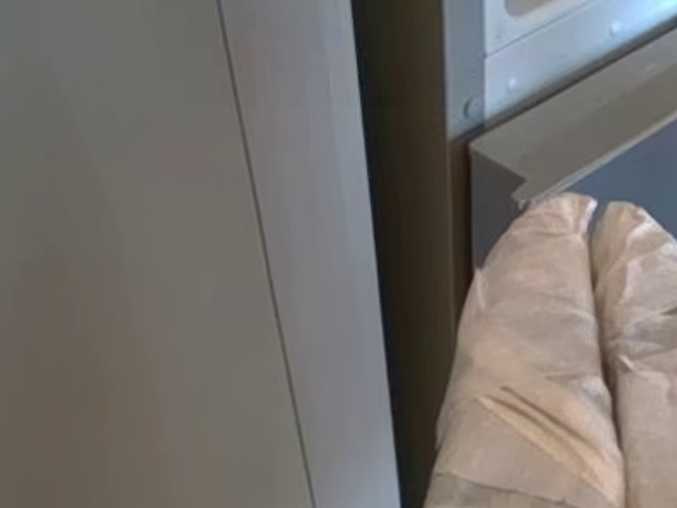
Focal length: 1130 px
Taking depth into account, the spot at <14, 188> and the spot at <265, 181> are 12 centimetres apart.
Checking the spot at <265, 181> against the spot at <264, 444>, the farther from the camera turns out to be the spot at <264, 444>.
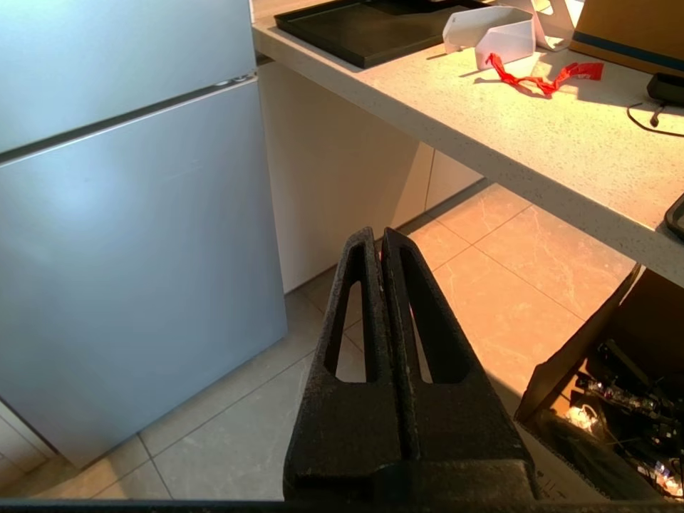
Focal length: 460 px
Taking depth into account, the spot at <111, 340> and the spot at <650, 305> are 118 centimetres apart.
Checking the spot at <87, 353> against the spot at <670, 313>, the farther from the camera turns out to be the spot at <670, 313>.
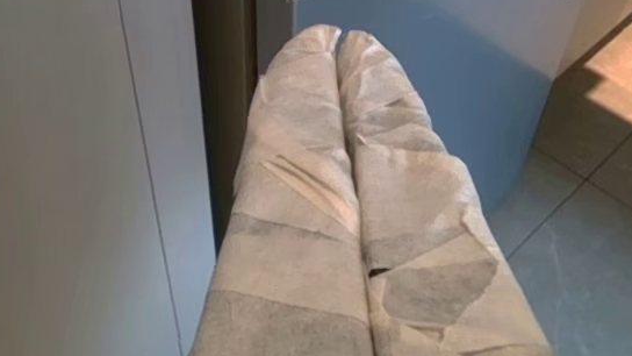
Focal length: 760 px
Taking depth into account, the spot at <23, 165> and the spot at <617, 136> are 129 centimetres apart.
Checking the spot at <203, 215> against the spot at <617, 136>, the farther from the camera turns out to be the spot at <617, 136>.
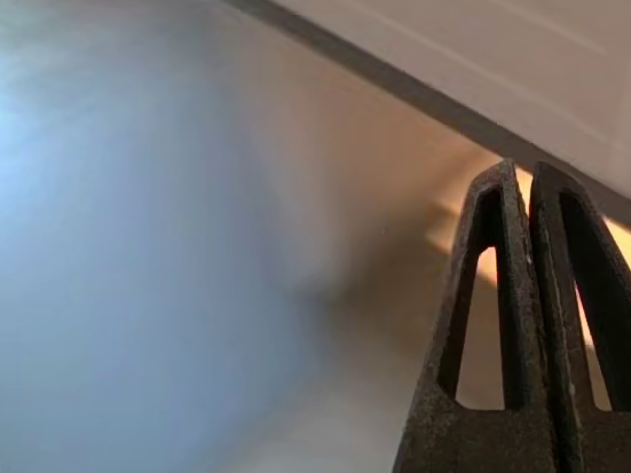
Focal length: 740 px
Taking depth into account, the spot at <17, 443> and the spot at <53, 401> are 5 centimetres apart.
